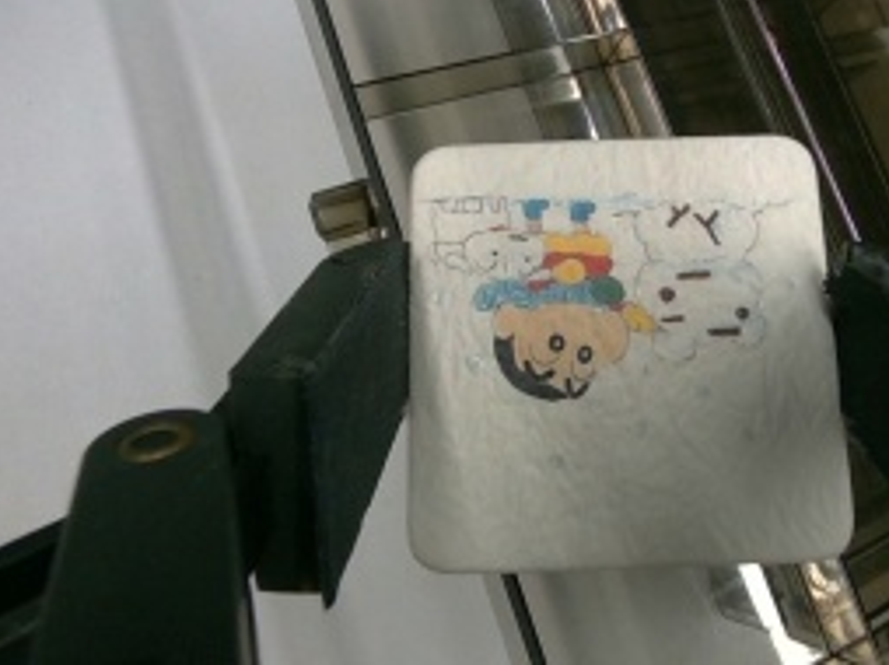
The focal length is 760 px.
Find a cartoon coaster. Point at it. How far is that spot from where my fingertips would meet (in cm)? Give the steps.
Where the fingertips would meet: pixel (615, 288), depth ≈ 11.2 cm
Cartoon coaster: pixel (631, 435), depth ≈ 8.9 cm
Forward = object depth - fingertip depth = 8.9 - 11.2 = -2.3 cm
Right of the fingertips ≈ 0.0 cm
Down from the fingertips ≈ 1.6 cm
Distance = √(forward² + right² + down²) = √((-2.3)² + 0.0² + 1.6²) = 2.8 cm
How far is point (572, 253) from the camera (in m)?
0.093
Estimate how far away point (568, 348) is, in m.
0.091
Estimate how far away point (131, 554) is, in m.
0.052
